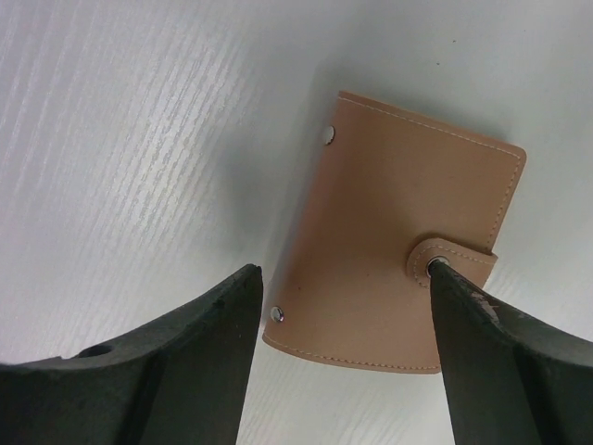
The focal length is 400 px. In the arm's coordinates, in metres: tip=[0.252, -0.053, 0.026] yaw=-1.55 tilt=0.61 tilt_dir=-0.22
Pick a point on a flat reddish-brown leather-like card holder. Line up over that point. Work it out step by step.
Flat reddish-brown leather-like card holder: at (397, 213)
Going straight down, the gripper lands at: (343, 270)
Offset right in the image ~ 0.019 m
Offset up in the image ~ 0.023 m
Image right, in the arm's axes = (cos(yaw), sin(yaw)) = (cos(-1.55), sin(-1.55)) = (0.021, -1.000)
Image up, in the arm's axes = (-sin(yaw), cos(yaw)) = (1.000, 0.021)
Move = offset right * image right + offset up * image up = 0.019 * (0.021, -1.000) + 0.023 * (1.000, 0.021) = (0.023, -0.019) m
Target = tip + move = (0.252, -0.053) + (0.023, -0.019) = (0.275, -0.072) m
Length of the move = sqrt(0.023**2 + (-0.019)**2) = 0.030 m
Already lined up (within 0.02 m)? 0.030 >= 0.02, so no
